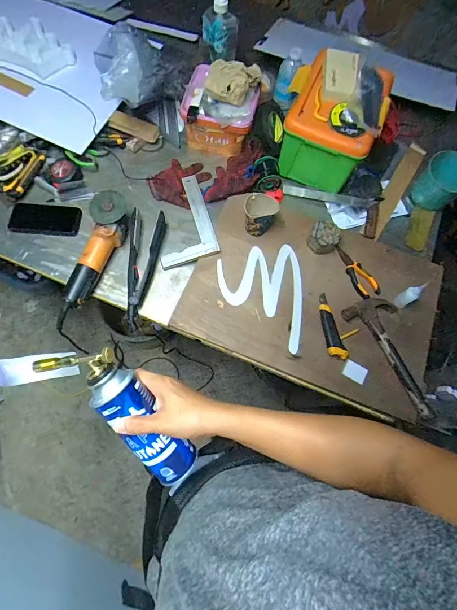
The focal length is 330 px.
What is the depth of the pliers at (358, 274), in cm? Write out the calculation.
Edges: (339, 244), (375, 294)
True size across the line of sight ≈ 15.4 cm
Size in the image = sqrt((375 - 339)^2 + (294 - 244)^2) = 62 px
Depth = focal length * true size / size in the image = 330 * 15.4 / 62 = 82.0 cm
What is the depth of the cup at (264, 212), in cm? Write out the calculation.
Edges: (259, 192), (259, 236)
True size across the line of sight ≈ 10.7 cm
Size in the image = 236 - 192 = 44 px
Depth = focal length * true size / size in the image = 330 * 10.7 / 44 = 80.2 cm
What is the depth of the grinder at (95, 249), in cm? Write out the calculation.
Edges: (113, 190), (80, 304)
True size across the line of sight ≈ 28.2 cm
Size in the image = sqrt((113 - 80)^2 + (304 - 190)^2) = 119 px
Depth = focal length * true size / size in the image = 330 * 28.2 / 119 = 78.2 cm
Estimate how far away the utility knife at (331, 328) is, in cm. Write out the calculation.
Edges: (319, 297), (344, 361)
True size across the line of sight ≈ 16.2 cm
Size in the image = sqrt((344 - 319)^2 + (361 - 297)^2) = 69 px
Depth = focal length * true size / size in the image = 330 * 16.2 / 69 = 77.5 cm
